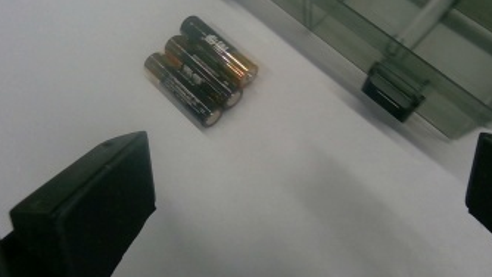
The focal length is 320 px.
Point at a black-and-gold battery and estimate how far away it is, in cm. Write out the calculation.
Location: (205, 75)
Endpoints: (167, 41), (236, 101)
Size in pixels = √((236 - 167)² + (101 - 41)²) = 91 px
True size ≈ 5.0 cm
Depth = focal length × true size / size in pixels = 320 × 5.0 / 91 = 17.6 cm
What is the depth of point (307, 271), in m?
0.146
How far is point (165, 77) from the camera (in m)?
0.167
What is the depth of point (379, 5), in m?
0.182
